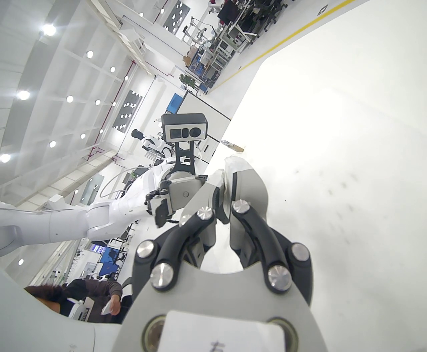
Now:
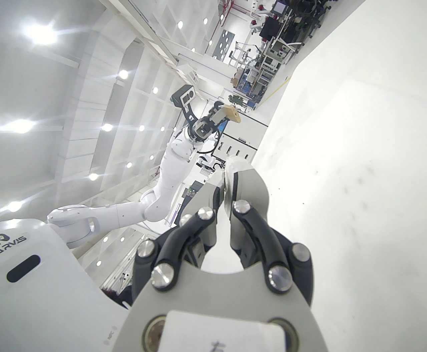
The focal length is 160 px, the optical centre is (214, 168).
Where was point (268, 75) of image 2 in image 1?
[222, 61]
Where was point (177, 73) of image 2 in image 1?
[120, 38]
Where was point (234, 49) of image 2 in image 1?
[189, 24]
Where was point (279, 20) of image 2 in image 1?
[238, 6]
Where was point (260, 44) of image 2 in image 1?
[216, 25]
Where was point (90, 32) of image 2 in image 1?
out of view
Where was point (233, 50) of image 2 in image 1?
[187, 25]
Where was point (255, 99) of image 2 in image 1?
[207, 84]
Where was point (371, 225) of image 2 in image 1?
[358, 224]
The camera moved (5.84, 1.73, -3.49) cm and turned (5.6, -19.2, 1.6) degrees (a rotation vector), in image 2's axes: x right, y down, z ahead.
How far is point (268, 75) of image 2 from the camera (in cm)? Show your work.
In image 1: (222, 61)
Lens distortion: small
Corrected for the turn = (222, 61) rotated by (-5.6, 19.2, -1.6) degrees = (274, 75)
Disparity in x = 274 − 268 = 6 px, too small to triangulate
Depth by eye ≈ 559.1 cm
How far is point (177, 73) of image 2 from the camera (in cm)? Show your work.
In image 1: (120, 38)
Lens distortion: too large to triangulate
Depth by eye ≈ 505.5 cm
